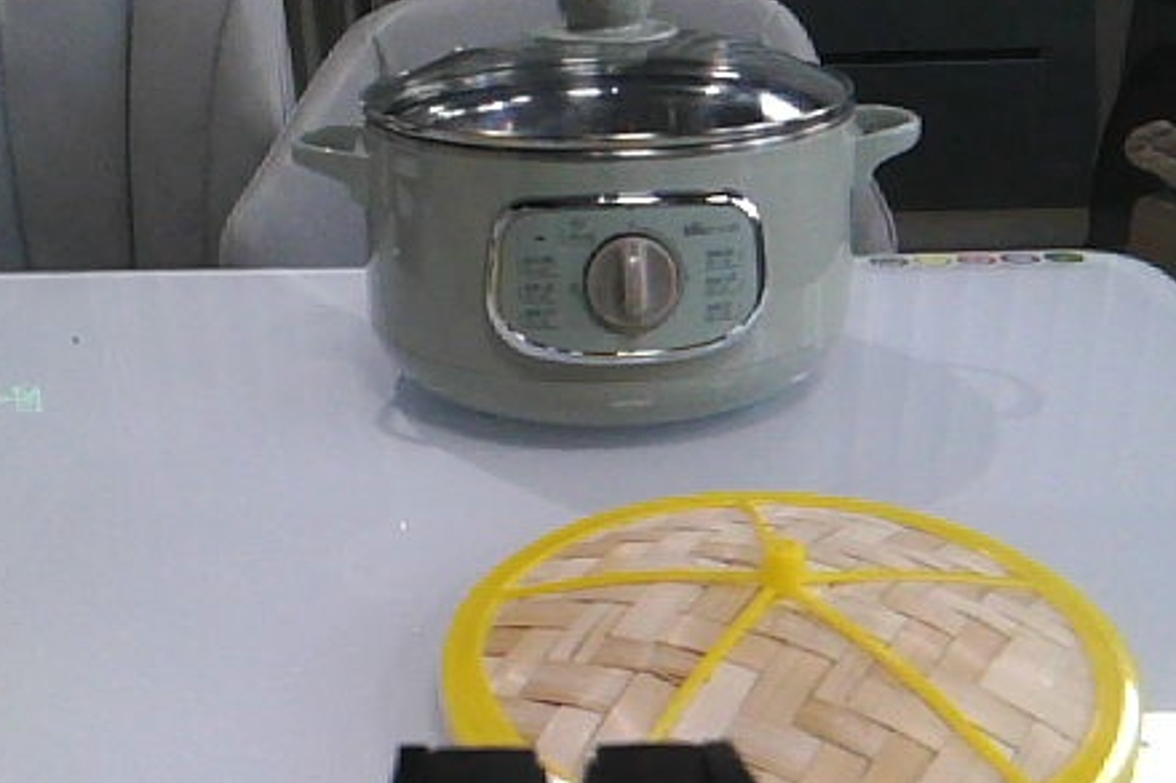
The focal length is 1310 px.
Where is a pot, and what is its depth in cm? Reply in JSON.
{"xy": [605, 199], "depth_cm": 54.9}
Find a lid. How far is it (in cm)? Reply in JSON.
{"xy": [920, 693], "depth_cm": 38.2}
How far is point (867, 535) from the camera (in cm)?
47.3
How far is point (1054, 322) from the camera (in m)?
0.759
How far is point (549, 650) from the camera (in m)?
0.416
